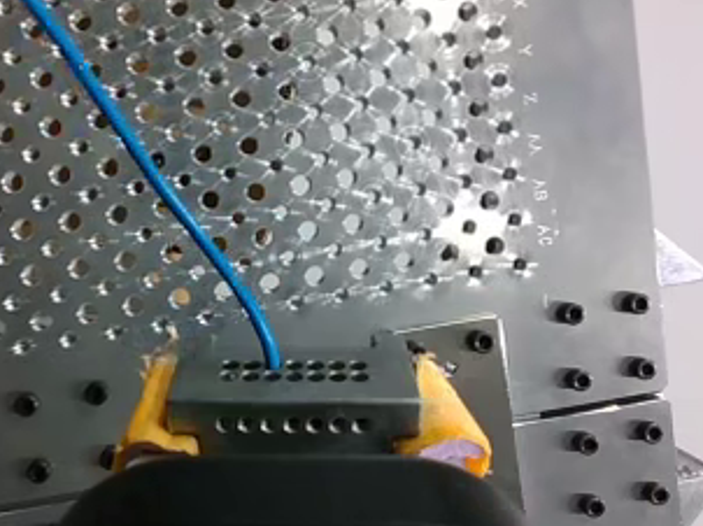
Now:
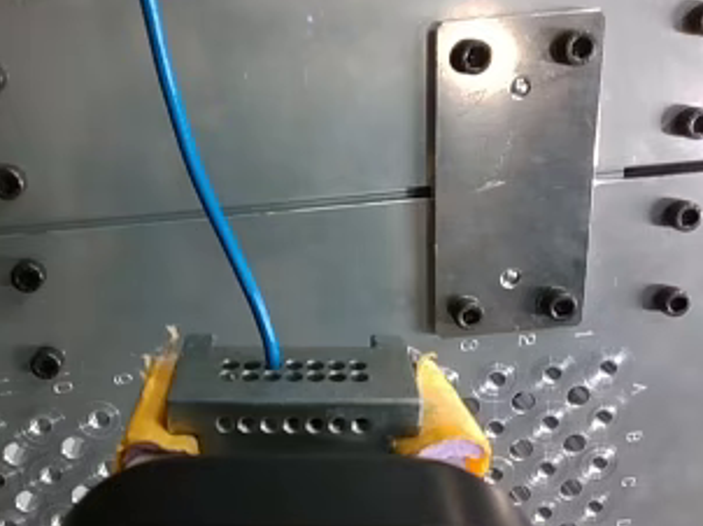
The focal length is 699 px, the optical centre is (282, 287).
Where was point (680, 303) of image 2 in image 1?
[598, 507]
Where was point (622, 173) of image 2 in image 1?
[536, 414]
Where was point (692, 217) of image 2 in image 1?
[591, 444]
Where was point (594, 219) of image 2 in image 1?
[521, 450]
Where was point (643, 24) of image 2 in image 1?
[526, 320]
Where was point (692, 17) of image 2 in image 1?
[559, 313]
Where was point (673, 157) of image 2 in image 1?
[568, 402]
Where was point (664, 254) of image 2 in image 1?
[578, 471]
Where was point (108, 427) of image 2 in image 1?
out of view
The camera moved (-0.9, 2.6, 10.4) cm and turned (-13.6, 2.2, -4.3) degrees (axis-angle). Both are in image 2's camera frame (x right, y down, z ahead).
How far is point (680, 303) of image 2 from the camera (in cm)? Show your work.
Same point in image 1: (598, 507)
Lens distortion: small
Corrected for the turn = (598, 507) rotated by (13.6, -2.2, 4.3) degrees = (542, 353)
Shift in x = 542 - 680 = -138 px
Pixels from centre = 542 - 282 = 260 px
Depth = (focal length * move right - pixels from centre * move ahead) / shift = (699 * (-0.9) - 260 * 10.4) / (-138) = (-629.1 - 2704) / (-138) = -3333.1 / (-138) = 24.2 cm
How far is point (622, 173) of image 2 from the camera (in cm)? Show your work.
Same point in image 1: (536, 414)
Lens distortion: small
Corrected for the turn = (536, 414) rotated by (13.6, -2.2, 4.3) degrees = (498, 263)
Shift in x = 498 - 622 = -124 px
Pixels from centre = 498 - 282 = 216 px
Depth = (focal length * move right - pixels from centre * move ahead) / shift = (699 * (-0.9) - 216 * 10.4) / (-124) = (-629.1 - 2246.4) / (-124) = -2875.5 / (-124) = 23.2 cm
